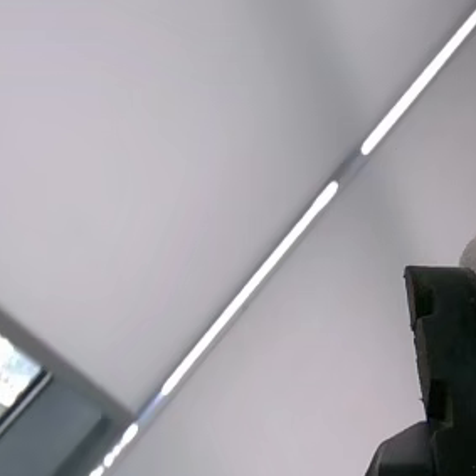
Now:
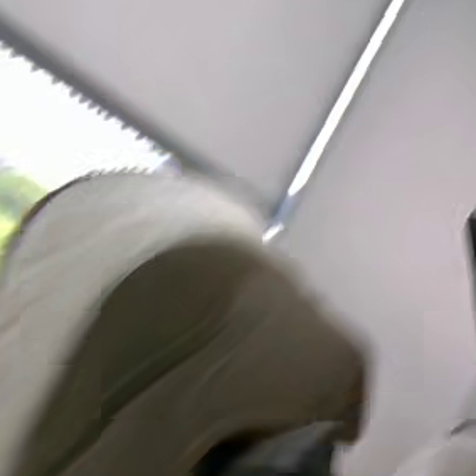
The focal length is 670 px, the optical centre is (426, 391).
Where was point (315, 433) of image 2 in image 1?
on the gripper
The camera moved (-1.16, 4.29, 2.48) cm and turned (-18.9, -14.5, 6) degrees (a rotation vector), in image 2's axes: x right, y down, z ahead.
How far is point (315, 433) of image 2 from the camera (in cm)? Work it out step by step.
In image 1: it moves with the camera, so can't triangulate
Estimated depth ≈ 10.3 cm
